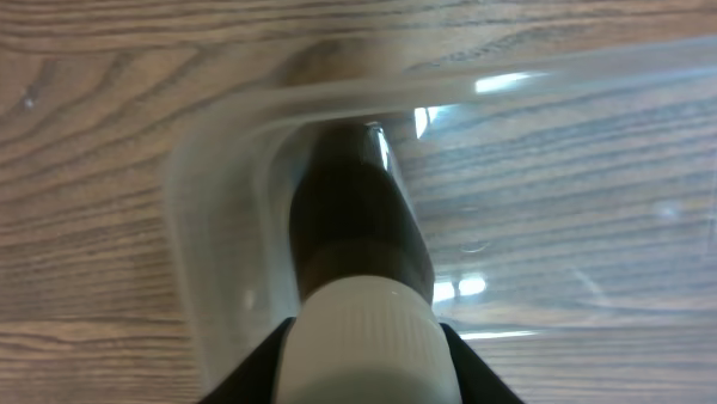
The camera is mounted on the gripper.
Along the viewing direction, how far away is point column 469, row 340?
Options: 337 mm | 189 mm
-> 189 mm
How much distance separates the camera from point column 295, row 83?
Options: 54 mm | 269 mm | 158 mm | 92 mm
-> 158 mm
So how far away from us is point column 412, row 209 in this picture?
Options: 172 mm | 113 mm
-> 172 mm
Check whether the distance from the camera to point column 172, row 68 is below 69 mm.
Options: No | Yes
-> No
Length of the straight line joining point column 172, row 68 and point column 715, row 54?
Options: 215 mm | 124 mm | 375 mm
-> 215 mm
